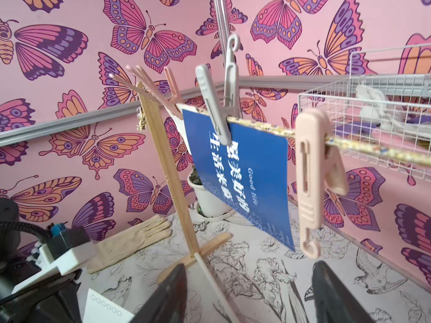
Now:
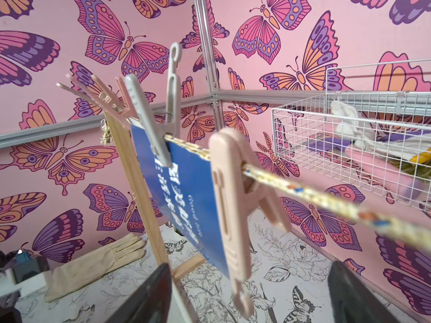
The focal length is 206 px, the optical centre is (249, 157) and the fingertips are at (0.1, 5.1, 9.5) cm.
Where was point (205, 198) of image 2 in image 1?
[268, 169]
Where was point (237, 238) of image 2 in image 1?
[316, 194]
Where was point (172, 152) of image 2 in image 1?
[232, 131]
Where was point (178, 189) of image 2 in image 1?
[236, 164]
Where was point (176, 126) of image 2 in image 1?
[233, 111]
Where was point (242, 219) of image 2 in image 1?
[321, 179]
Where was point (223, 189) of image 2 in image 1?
[308, 155]
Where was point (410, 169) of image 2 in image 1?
out of view
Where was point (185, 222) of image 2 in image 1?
[238, 194]
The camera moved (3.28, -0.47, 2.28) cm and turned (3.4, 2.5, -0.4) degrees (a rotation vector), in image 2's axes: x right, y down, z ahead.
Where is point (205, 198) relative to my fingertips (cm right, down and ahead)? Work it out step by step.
Same point in image 1: (268, 169)
Lens distortion: small
Without the rotation = (268, 169) rotated by (-3.4, -2.5, 0.4) degrees = (259, 181)
Parallax in x = 259 - 205 = 54 px
Pixels from centre = 259 - 249 = 10 px
Depth = (focal length × move right - pixels from centre × move ahead) / parallax = (206 × 3.28 - 10 × 2.28) / 54 = (675.68 - 22.8) / 54 = 652.88 / 54 = 12.1 cm
Right of the camera ≈ -2.6 cm
Down from the camera ≈ 2.2 cm
From the fingertips = (right, down, depth) - fingertips = (-2.6, 2.2, 12.1) - (0.1, 5.1, 9.5) = (-2.7, -2.9, 2.6) cm
Would the fingertips close on that exact spot? no
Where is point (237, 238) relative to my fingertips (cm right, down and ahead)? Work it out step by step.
Same point in image 1: (316, 194)
Lens distortion: small
Without the rotation = (316, 194) rotated by (-3.4, -2.5, 0.4) degrees = (307, 207)
Parallax in x = 307 - 237 = 70 px
Pixels from centre = 307 - 249 = 58 px
Depth = (focal length × move right - pixels from centre × move ahead) / parallax = (206 × 3.28 - 58 × 2.28) / 70 = (675.68 - 132.24) / 70 = 543.44 / 70 = 7.8 cm
Right of the camera ≈ -0.5 cm
Down from the camera ≈ 2.8 cm
From the fingertips = (right, down, depth) - fingertips = (-0.5, 2.8, 7.8) - (0.1, 5.1, 9.5) = (-0.6, -2.3, -1.7) cm
Would the fingertips close on that exact spot? no
